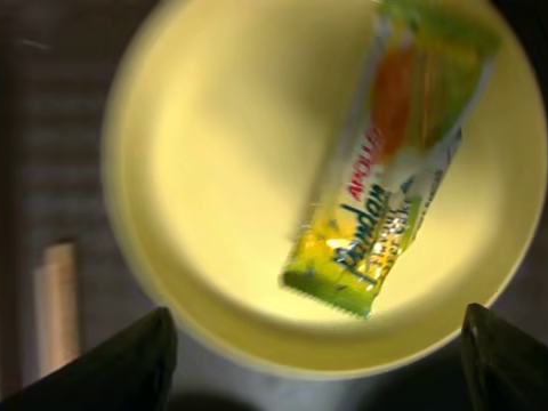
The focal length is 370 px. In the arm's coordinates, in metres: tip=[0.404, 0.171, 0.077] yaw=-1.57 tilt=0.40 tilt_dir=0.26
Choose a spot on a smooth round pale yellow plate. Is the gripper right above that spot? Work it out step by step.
Smooth round pale yellow plate: at (230, 102)
Where the gripper would land: (328, 275)
Offset right in the picture ≈ -0.045 m
Offset up in the picture ≈ 0.076 m
Picture right, in the arm's axes = (cos(yaw), sin(yaw)) = (cos(-1.57), sin(-1.57)) = (0.001, -1.000)
Picture up, in the arm's axes = (-sin(yaw), cos(yaw)) = (1.000, 0.001)
Move = offset right · picture right + offset up · picture up = -0.045 · (0.001, -1.000) + 0.076 · (1.000, 0.001) = (0.076, 0.045) m
Target = tip + move = (0.404, 0.171) + (0.076, 0.045) = (0.480, 0.216) m
Distance to move = √(0.076² + 0.045²) = 0.088 m
Lined up (within 0.02 m)? 0.088 ≥ 0.02, so no
